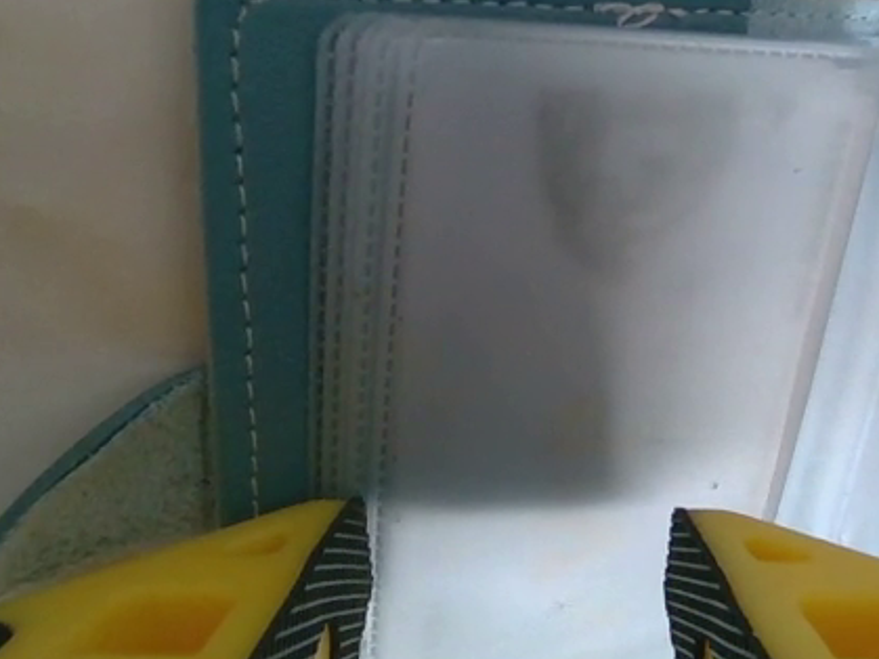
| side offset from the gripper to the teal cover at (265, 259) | left by 1 inch |
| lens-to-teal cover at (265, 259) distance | 3 inches |
